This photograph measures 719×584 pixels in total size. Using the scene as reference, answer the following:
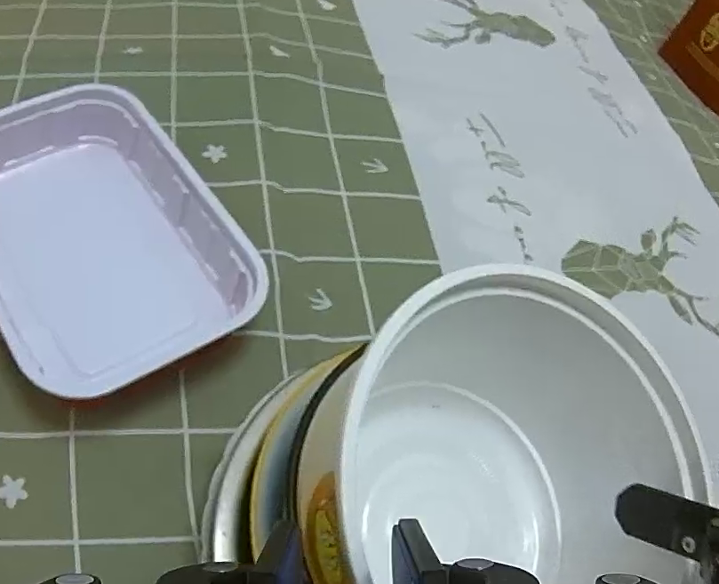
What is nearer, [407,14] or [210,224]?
[210,224]

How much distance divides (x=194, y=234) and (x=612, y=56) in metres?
0.512

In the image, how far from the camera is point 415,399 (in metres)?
0.220

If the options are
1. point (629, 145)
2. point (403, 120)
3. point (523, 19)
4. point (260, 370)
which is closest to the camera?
point (260, 370)

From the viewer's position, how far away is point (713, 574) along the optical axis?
0.526ft

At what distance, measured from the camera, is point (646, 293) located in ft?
1.408

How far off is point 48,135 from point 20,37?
5.07 inches

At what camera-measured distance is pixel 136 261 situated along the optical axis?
323 mm

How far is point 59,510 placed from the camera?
24.3 cm

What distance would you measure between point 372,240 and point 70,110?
0.187 metres

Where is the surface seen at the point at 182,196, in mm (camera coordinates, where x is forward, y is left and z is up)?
(325, 88, 49)

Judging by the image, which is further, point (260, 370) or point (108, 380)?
point (260, 370)

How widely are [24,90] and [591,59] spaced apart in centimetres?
51.1

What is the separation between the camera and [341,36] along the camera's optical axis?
1.631 ft

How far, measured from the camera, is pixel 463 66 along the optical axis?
525 millimetres

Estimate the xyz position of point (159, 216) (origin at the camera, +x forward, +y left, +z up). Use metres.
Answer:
(0.342, 0.105, 0.042)

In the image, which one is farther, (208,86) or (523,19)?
(523,19)

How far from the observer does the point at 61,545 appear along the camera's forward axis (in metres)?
0.235

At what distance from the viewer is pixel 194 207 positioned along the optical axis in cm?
32.4

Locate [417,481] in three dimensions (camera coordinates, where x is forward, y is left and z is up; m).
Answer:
(0.214, -0.019, -0.062)

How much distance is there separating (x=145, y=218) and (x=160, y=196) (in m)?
0.015

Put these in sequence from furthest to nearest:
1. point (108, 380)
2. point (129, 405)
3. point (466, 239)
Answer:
point (466, 239), point (129, 405), point (108, 380)

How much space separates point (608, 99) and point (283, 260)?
15.25 inches
